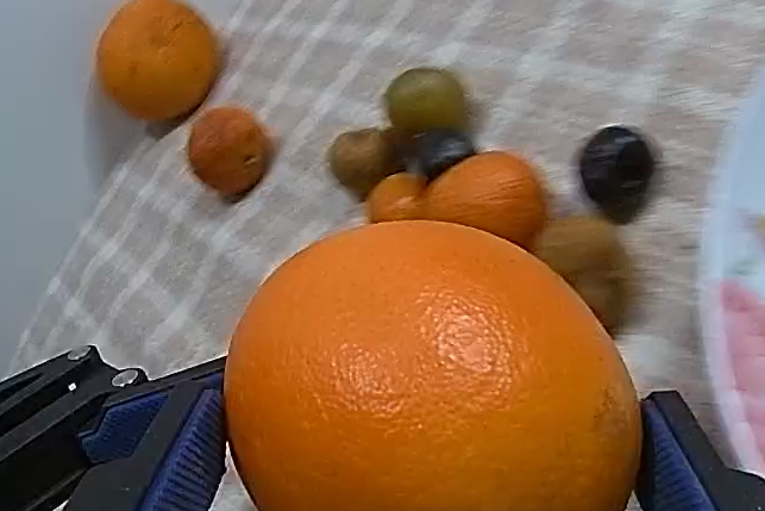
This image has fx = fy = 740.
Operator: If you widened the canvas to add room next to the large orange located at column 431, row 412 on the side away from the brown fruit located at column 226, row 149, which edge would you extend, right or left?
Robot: right
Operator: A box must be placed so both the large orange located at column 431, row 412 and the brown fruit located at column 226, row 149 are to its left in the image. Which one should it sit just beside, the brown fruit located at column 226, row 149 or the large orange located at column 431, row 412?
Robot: the large orange
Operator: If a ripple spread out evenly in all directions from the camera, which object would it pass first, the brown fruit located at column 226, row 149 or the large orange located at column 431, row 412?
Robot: the large orange
